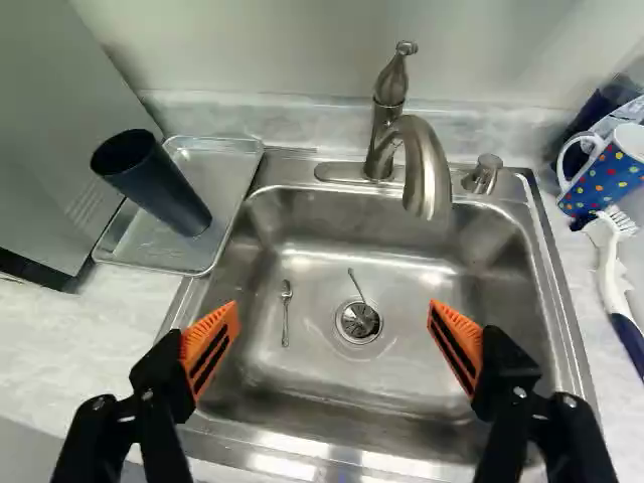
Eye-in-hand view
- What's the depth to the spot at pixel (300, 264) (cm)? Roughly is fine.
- 64cm
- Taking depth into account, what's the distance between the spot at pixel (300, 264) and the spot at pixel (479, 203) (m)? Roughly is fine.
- 0.43m
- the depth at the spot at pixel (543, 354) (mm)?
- 351mm
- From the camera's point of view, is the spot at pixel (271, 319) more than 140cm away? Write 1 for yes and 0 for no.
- 0
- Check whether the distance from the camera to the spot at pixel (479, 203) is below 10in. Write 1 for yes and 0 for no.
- 0
